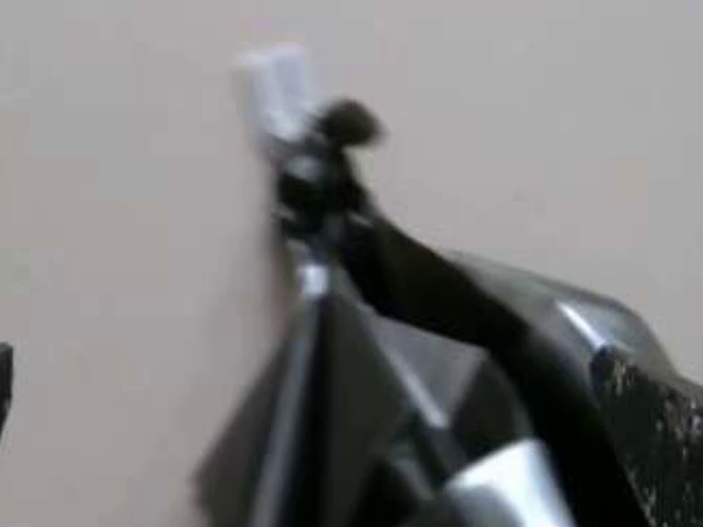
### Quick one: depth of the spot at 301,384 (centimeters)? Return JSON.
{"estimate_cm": 33.8}

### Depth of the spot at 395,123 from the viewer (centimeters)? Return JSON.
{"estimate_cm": 47.1}

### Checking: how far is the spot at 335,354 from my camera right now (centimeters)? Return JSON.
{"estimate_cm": 34.1}

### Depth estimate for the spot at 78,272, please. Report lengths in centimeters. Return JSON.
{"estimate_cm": 36.4}

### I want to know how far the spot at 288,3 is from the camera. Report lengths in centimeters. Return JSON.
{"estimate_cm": 44.7}

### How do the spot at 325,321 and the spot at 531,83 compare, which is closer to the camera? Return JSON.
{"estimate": "spot at 325,321"}

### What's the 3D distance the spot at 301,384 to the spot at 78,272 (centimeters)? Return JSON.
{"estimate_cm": 13.2}

